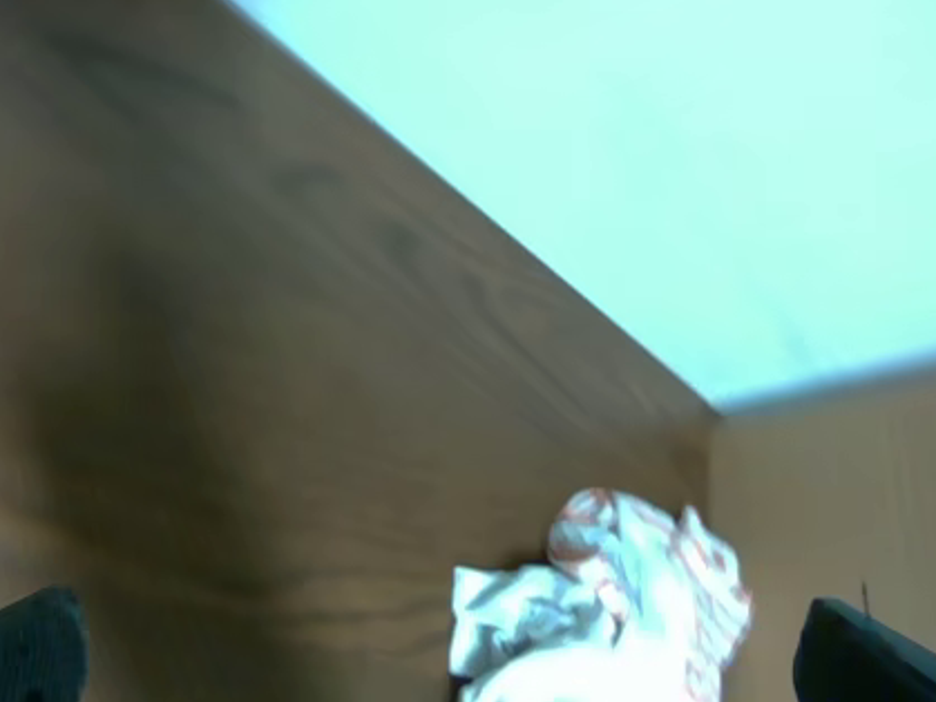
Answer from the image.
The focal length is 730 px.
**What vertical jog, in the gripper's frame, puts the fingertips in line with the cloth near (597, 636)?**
27.4 centimeters down

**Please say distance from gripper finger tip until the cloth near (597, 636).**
About 41.2 centimeters

